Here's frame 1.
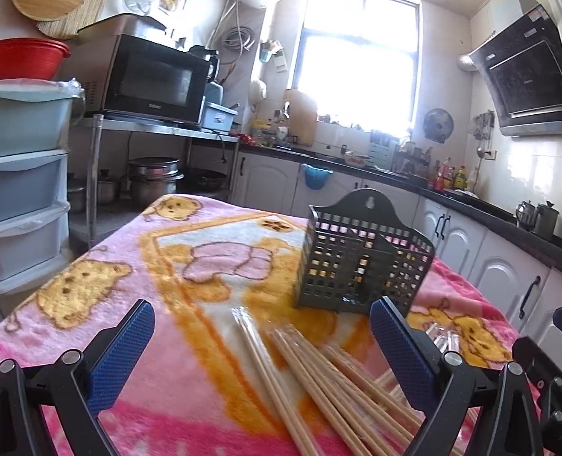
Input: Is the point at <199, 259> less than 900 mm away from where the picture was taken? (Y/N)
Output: Y.
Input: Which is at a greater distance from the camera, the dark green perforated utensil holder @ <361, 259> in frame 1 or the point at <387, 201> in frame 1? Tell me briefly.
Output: I'd go with the point at <387, 201> in frame 1.
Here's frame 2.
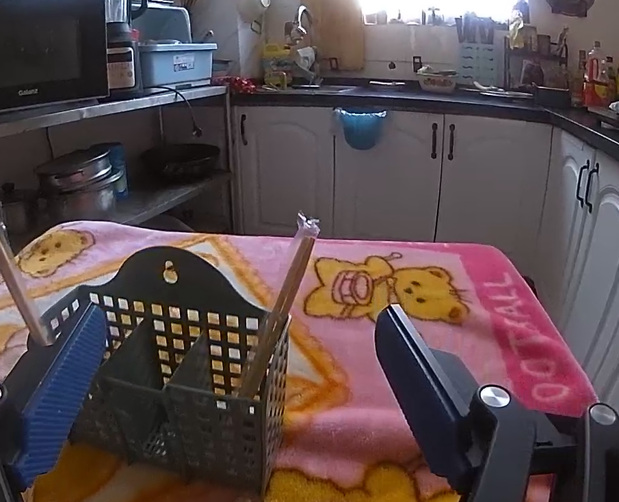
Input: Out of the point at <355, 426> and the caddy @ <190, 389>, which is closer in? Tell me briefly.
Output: the caddy @ <190, 389>
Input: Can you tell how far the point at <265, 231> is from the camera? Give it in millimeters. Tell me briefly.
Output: 1812 mm from the camera.
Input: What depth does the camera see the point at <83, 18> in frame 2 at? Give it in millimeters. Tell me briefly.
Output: 744 mm or so.
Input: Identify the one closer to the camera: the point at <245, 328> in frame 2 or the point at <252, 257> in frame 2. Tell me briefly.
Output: The point at <245, 328> in frame 2 is closer to the camera.
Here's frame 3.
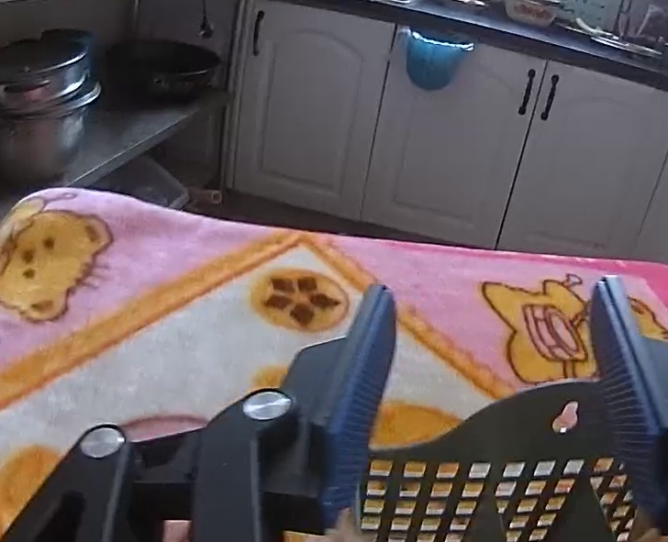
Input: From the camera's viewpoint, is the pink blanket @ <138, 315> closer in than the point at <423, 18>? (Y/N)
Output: Y.
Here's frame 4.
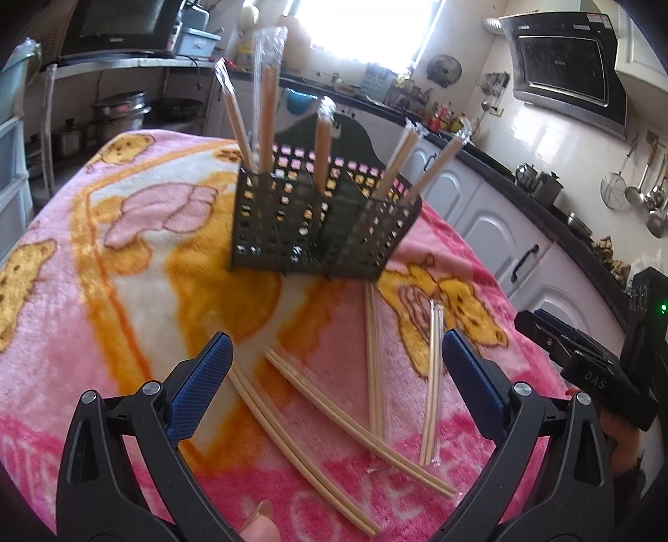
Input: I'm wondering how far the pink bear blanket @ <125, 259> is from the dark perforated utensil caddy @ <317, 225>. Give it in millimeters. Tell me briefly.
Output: About 203 mm.
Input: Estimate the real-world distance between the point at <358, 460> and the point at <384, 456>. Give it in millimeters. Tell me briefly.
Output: About 19 mm apart.
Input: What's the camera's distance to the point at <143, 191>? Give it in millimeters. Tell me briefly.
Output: Maybe 286 mm.
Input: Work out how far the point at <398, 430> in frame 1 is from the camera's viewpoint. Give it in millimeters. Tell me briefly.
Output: 156 mm from the camera.
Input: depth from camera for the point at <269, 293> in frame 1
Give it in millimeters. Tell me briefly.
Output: Looks like 353 mm.
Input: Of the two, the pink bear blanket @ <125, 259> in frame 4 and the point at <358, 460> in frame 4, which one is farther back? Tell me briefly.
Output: The pink bear blanket @ <125, 259> in frame 4 is further.
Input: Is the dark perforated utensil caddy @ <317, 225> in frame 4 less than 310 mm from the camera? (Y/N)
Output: Y.
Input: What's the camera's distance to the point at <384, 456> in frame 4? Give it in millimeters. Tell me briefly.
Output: 145 mm.
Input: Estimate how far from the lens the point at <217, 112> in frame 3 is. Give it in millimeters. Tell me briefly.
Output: 1549 mm.
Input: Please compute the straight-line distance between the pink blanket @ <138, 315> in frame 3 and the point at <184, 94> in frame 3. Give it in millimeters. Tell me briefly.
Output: Around 1015 mm.
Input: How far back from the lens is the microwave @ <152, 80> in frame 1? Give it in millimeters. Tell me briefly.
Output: I'd estimate 683 mm.
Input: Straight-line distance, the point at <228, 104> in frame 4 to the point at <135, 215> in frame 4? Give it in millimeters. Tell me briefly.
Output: It comes to 218 mm.
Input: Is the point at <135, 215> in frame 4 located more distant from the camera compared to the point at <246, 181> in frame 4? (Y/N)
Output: Y.
